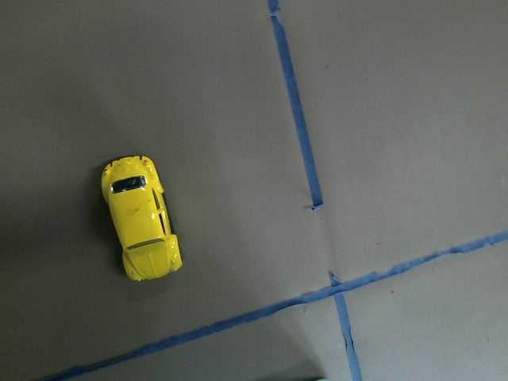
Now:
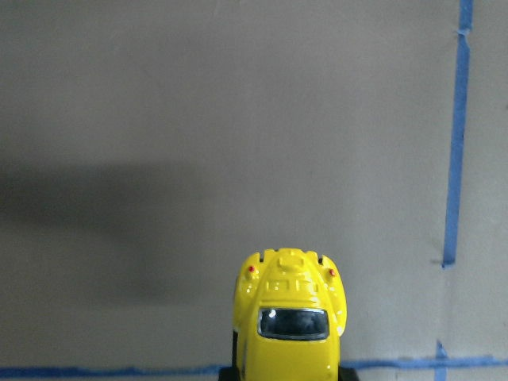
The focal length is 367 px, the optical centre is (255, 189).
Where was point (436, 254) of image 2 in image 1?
[307, 201]
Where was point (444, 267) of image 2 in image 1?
[314, 208]
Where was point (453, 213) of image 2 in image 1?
[310, 163]
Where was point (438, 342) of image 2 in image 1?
[330, 272]
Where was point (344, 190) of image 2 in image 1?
[214, 167]
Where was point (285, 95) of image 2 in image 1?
[139, 99]
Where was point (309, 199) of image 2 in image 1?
[186, 182]
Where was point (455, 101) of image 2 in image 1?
[284, 72]
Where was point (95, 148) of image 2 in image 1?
out of view
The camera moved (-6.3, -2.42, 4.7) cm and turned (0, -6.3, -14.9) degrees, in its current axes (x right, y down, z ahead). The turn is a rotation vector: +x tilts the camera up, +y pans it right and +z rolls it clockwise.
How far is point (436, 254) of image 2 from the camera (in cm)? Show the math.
Same point in image 1: (307, 201)
Lens distortion: small
With the camera's turn undone = (307, 201) rotated by (0, 6.3, 14.9) degrees = (344, 220)
Shift in x = 344 - 436 = -92 px
Pixels from centre = 344 - 255 = 89 px
Depth = (focal length · move right - pixels from centre · move ahead) / shift = (367 · (-6.3) - 89 · 4.7) / (-92) = (-2312.1 - 418.3) / (-92) = -2730.4 / (-92) = 29.7 cm
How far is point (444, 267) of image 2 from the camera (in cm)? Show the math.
Same point in image 1: (314, 208)
Lens distortion: small
With the camera's turn undone = (314, 208) rotated by (0, 6.3, 14.9) degrees = (349, 229)
Shift in x = 349 - 444 = -95 px
Pixels from centre = 349 - 255 = 94 px
Depth = (focal length · move right - pixels from centre · move ahead) / shift = (367 · (-6.3) - 94 · 4.7) / (-95) = (-2312.1 - 441.8) / (-95) = -2753.9 / (-95) = 29.0 cm
